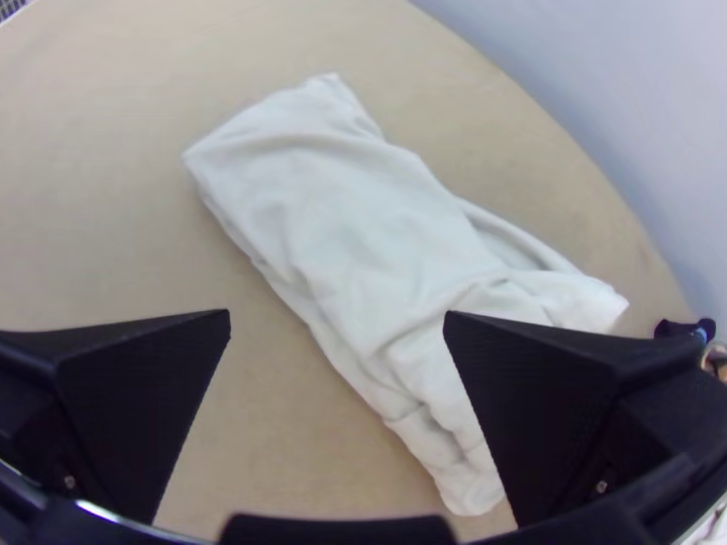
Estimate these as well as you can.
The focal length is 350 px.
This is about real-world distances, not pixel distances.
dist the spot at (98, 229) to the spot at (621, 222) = 50.9 cm
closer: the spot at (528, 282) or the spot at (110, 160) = the spot at (528, 282)
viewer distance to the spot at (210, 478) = 17.4 cm
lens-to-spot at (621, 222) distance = 32.1 cm
